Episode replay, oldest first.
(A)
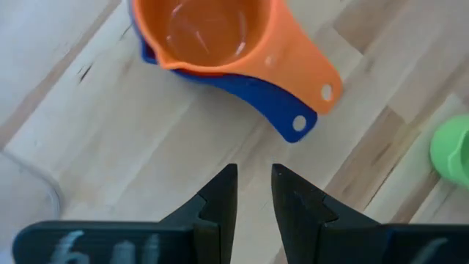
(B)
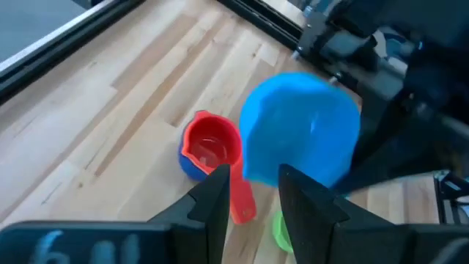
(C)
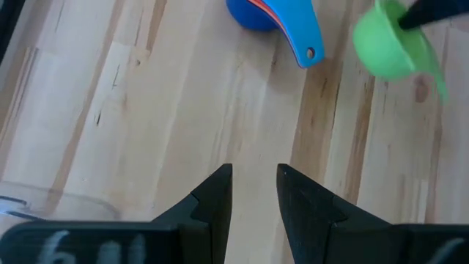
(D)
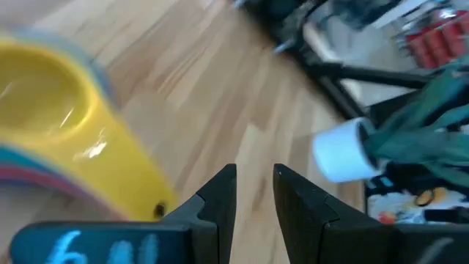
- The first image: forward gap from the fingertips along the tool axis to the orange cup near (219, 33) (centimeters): 11
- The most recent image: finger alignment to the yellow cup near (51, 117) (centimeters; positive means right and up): -11, 2
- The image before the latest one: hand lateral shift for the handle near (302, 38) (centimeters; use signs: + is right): 5
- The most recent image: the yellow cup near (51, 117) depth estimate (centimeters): 12
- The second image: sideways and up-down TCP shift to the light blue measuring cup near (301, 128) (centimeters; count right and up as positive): 3, 1
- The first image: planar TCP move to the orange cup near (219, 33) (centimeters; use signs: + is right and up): -2, 7
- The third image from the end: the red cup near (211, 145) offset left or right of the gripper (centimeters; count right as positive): -5
